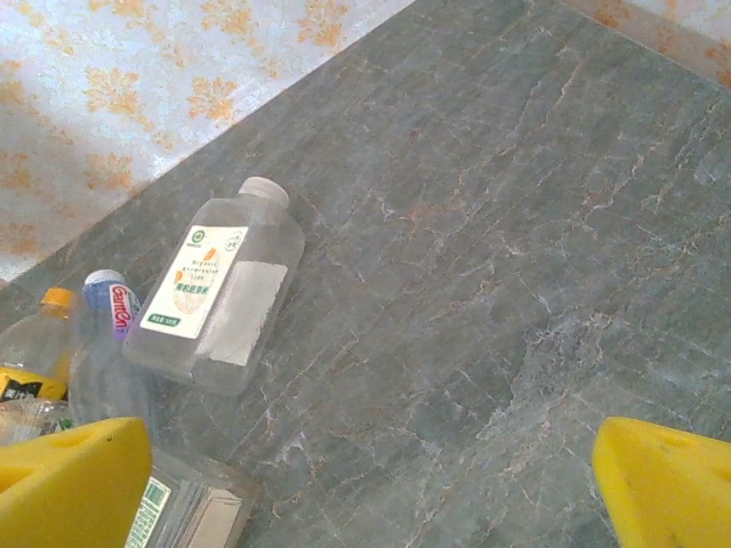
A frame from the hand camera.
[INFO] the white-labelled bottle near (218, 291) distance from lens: 30 centimeters
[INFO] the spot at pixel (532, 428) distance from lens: 23 centimeters
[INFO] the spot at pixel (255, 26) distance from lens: 45 centimeters
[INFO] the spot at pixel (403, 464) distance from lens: 25 centimeters
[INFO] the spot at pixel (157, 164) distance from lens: 51 centimeters
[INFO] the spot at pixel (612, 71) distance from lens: 33 centimeters
